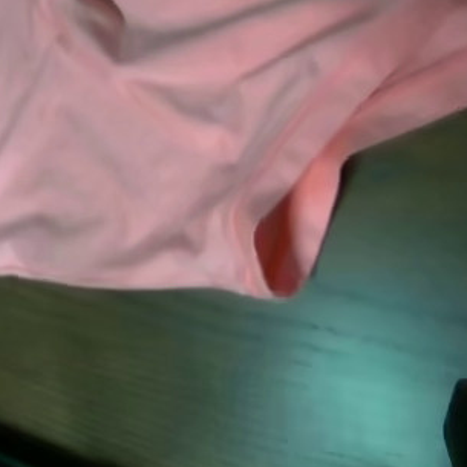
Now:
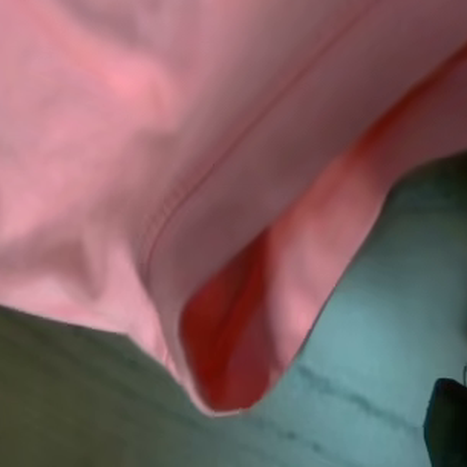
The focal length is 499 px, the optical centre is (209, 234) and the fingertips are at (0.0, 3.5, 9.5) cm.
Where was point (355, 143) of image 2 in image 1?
[324, 149]
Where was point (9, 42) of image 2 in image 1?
[135, 129]
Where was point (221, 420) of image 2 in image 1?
[280, 306]
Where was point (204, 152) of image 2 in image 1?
[253, 168]
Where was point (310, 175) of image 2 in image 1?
[305, 171]
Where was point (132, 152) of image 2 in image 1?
[213, 176]
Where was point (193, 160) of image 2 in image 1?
[248, 173]
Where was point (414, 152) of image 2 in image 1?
[351, 146]
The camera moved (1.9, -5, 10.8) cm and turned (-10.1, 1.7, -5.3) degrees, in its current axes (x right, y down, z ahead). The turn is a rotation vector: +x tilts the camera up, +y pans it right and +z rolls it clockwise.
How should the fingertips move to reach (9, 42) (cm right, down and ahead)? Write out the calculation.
In image 1: (135, 129)
Lens distortion: small
Corrected for the turn = (135, 129) rotated by (10.1, -1.7, 5.3) degrees = (130, 24)
Shift in x = 130 - 9 = 121 px
Pixels from centre = 130 - 209 = -79 px
Depth = (focal length × move right - pixels from centre × move ahead) / shift = (499 × 1.9 - (-79) × 10.8) / 121 = (948.1 - (-853.2)) / 121 = 1801.3 / 121 = 14.9 cm
Right of the camera = (x - centre x) × depth / focal length = (9 - 209) × 14.9 / 499 = -6.0 cm
Down from the camera = (y - centre y) × depth / focal length = (42 - 234) × 14.9 / 499 = -5.7 cm
From the fingertips = (right, down, depth) - fingertips = (-6.0, -5.7, 14.9) - (0.0, 3.5, 9.5) = (-6.0, -9.2, 5.4) cm
Between the fingers? no
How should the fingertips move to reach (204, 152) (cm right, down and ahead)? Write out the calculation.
In image 1: (253, 168)
Lens distortion: small
Corrected for the turn = (253, 168) rotated by (10.1, -1.7, 5.3) degrees = (250, 80)
Shift in y = 80 - 152 = -72 px
Pixels from centre = 80 - 234 = -154 px
Depth = (focal length × move down - pixels from centre × move ahead) / shift = (499 × (-5) - (-154) × 10.8) / (-72) = (-2495 - (-1663.2)) / (-72) = -831.8 / (-72) = 11.6 cm
Right of the camera = (x - centre x) × depth / focal length = (204 - 209) × 11.6 / 499 = -0.1 cm
Down from the camera = (y - centre y) × depth / focal length = (152 - 234) × 11.6 / 499 = -1.9 cm
From the fingertips = (right, down, depth) - fingertips = (-0.1, -1.9, 11.6) - (0.0, 3.5, 9.5) = (-0.1, -5.4, 2.1) cm
Between the fingers? no
